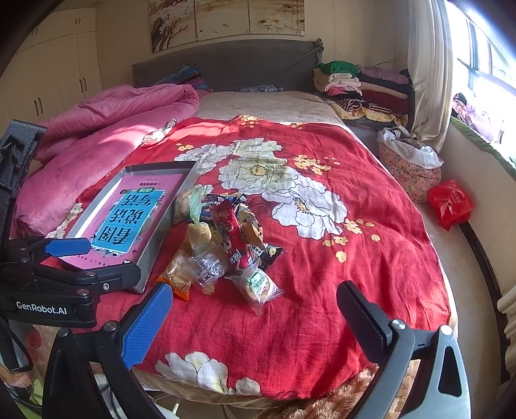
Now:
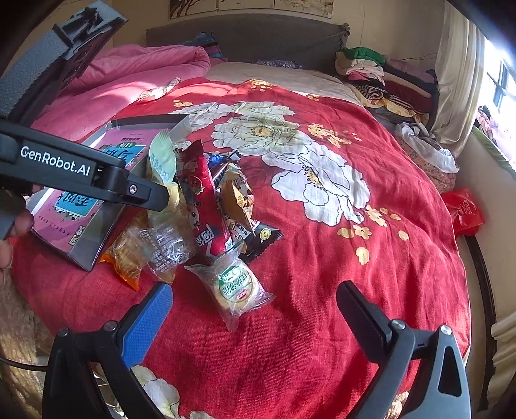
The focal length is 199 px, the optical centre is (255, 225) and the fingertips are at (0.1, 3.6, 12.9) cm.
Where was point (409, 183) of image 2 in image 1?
[380, 195]
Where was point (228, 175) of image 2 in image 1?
[242, 214]
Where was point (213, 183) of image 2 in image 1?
[237, 223]
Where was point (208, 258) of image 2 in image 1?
[237, 271]
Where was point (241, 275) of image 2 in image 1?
[261, 278]
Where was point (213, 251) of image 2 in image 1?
[240, 266]
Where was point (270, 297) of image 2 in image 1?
[281, 291]
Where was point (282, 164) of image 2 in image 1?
[277, 199]
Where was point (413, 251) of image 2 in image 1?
[384, 248]
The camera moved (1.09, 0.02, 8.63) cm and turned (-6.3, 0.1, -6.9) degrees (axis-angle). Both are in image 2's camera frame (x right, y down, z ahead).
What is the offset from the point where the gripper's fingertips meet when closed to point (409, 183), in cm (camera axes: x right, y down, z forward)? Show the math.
Same point in image 1: (380, 195)
Lens distortion: too large to triangulate
Depth by eye ≈ 22.6 cm
Right of the camera ≈ 23.1 cm
Down from the camera ≈ -6.3 cm
Offset = (right, down, depth) - fingertips = (23.1, -6.3, 22.6) - (0.1, 3.6, 12.9) = (23.0, -9.9, 9.7) cm
Between the fingers? no
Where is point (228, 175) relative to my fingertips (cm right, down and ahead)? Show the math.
Same point in image 1: (242, 214)
Lens distortion: small
With the camera's turn undone = (242, 214) rotated by (6.3, -0.1, 6.9) degrees = (244, 190)
Disparity in x = 244 - 228 = 16 px
Pixels from centre = 244 - 255 = -11 px
Depth = (focal length * move right - pixels from centre * move ahead) / disparity = (199 * 1.09 - (-11) * 8.63) / 16 = (216.91 - (-94.93)) / 16 = 311.84 / 16 = 19.5 cm
Right of the camera = (x - centre x) * depth / focal length = (228 - 255) * 19.5 / 199 = -2.6 cm
Down from the camera = (y - centre y) * depth / focal length = (175 - 225) * 19.5 / 199 = -4.9 cm
Offset = (right, down, depth) - fingertips = (-2.6, -4.9, 19.5) - (0.1, 3.6, 12.9) = (-2.7, -8.5, 6.6) cm
Between the fingers? no
